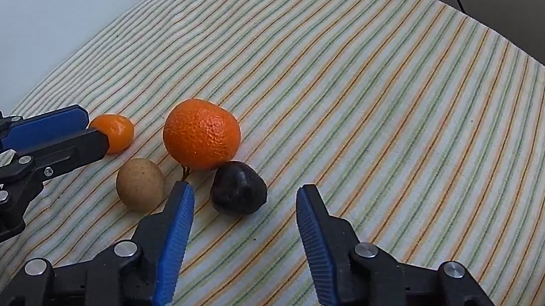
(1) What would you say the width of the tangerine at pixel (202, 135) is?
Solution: Around 1.4 in, I'd say.
